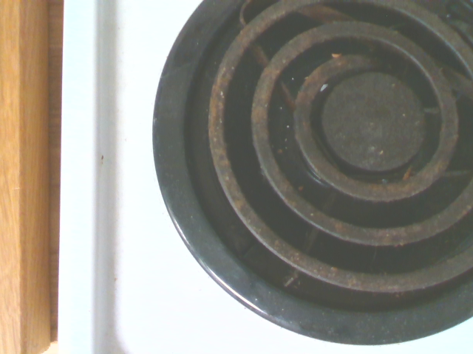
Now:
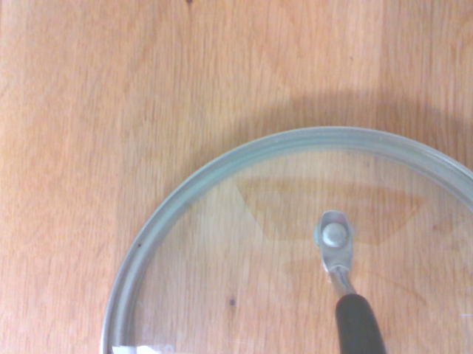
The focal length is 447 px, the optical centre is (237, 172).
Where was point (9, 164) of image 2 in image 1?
out of view
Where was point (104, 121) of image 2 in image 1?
out of view
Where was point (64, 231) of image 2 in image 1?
out of view
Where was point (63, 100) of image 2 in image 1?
out of view
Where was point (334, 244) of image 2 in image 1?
out of view
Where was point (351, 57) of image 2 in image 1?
out of view
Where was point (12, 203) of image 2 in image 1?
out of view
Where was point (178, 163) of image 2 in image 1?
out of view
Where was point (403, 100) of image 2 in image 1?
out of view
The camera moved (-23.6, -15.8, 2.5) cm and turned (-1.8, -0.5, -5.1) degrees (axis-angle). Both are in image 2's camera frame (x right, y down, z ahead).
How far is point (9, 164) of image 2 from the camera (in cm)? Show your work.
Same point in image 1: out of view, so can't triangulate
Estimated depth ~ 18.4 cm
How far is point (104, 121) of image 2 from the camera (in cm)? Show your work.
Same point in image 1: out of view, so can't triangulate
Estimated depth ~ 18.3 cm
